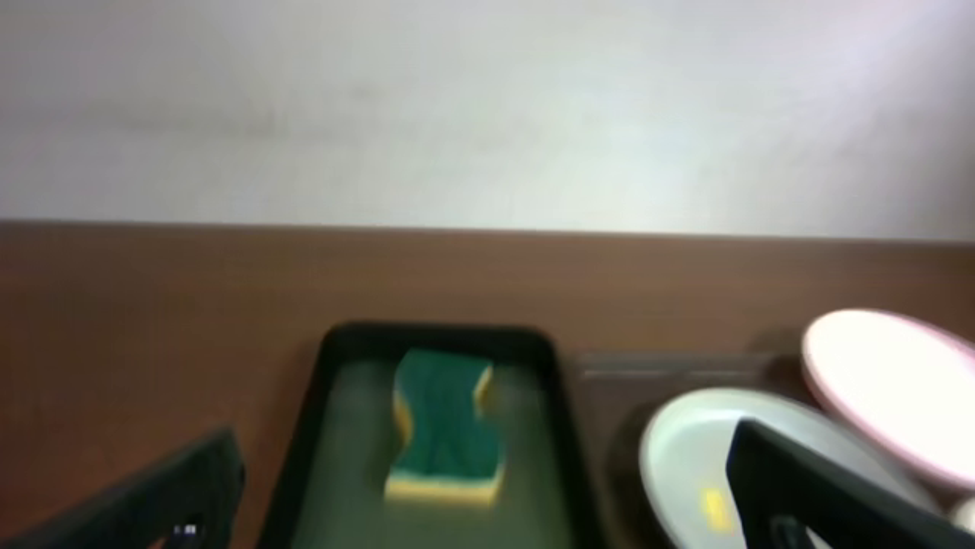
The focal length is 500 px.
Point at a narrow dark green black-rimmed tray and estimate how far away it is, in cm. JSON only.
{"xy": [329, 511], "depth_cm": 30.1}
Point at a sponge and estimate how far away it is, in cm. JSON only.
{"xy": [448, 465], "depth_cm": 30.7}
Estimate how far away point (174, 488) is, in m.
0.075
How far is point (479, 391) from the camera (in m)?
0.367
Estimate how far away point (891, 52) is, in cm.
62.4
